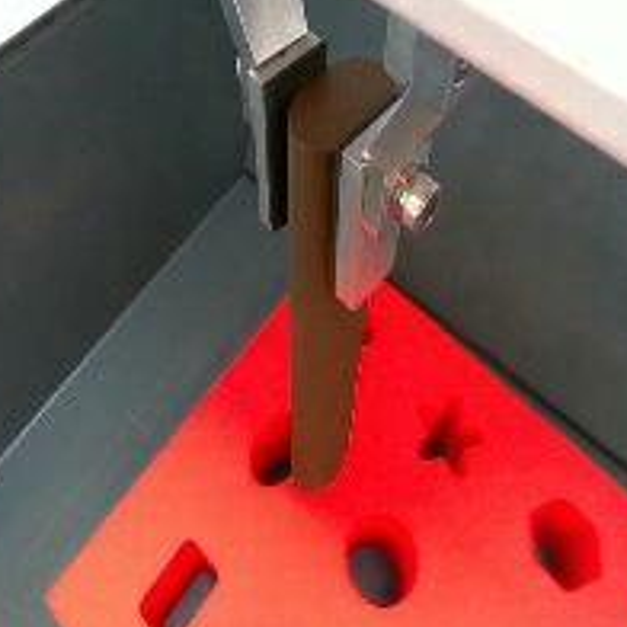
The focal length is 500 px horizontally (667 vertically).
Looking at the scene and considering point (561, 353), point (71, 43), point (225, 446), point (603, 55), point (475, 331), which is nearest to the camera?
point (603, 55)

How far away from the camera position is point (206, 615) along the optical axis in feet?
0.763

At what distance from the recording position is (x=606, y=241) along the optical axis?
1.019 ft

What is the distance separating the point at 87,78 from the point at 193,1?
0.085m

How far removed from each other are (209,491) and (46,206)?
0.555ft

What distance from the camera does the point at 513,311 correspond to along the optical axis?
339 mm

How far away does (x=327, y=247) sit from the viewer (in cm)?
13.8

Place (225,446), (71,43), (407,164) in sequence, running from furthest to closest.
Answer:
(71,43) > (225,446) > (407,164)

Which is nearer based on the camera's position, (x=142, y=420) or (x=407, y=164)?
(x=407, y=164)

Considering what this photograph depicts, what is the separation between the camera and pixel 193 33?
1.145ft

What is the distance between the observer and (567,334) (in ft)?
1.067

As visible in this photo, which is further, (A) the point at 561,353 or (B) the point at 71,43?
(A) the point at 561,353

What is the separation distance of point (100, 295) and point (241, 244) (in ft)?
0.355

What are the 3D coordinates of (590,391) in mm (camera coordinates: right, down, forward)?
(178, 38, 322)

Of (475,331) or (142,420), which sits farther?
(475,331)

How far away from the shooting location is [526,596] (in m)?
0.240

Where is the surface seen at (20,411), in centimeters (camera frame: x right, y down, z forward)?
(-19.4, 4.9, 32.3)

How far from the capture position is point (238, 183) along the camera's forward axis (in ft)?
1.388

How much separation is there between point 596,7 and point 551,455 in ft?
0.806

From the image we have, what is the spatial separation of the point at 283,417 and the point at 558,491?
0.493 feet

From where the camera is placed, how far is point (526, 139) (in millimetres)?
325

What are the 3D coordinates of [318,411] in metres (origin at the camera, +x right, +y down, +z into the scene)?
(0.002, 0.028, 0.191)

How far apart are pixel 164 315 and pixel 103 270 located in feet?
0.157
